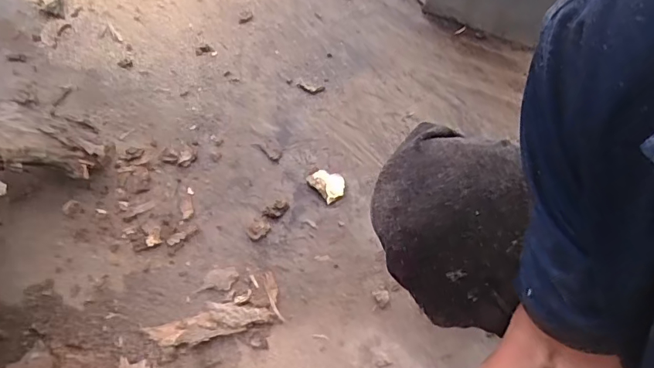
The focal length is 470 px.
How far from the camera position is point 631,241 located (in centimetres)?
25.1

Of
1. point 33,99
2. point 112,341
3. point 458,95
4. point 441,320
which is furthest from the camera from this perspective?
point 458,95

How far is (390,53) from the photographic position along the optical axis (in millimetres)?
1012

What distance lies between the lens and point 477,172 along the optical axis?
351mm

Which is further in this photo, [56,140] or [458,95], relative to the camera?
[458,95]

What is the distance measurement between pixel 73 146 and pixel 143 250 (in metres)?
0.19

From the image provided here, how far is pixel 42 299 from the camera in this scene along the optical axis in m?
0.69

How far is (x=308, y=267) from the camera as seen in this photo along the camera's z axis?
72.3 cm

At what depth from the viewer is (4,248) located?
2.355 feet

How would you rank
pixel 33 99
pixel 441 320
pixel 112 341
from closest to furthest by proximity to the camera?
pixel 441 320, pixel 112 341, pixel 33 99

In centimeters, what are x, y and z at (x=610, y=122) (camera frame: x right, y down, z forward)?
(14.7, -3.2, 24.3)

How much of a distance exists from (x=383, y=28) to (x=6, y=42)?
2.633 feet

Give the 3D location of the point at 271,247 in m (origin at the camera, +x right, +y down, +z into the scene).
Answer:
(-0.088, 0.102, 0.744)

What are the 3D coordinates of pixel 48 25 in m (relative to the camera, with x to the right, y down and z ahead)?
(-0.590, -0.336, 0.987)

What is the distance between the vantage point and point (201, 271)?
0.72m

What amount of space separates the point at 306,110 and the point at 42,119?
43.8 centimetres

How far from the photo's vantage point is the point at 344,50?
1008mm

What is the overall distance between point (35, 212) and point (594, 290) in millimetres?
790

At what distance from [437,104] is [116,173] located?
23.93 inches

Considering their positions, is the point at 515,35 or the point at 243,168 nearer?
the point at 243,168

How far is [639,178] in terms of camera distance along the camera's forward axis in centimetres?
23.7

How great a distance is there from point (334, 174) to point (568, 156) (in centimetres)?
54.3

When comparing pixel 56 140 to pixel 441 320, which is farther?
pixel 56 140
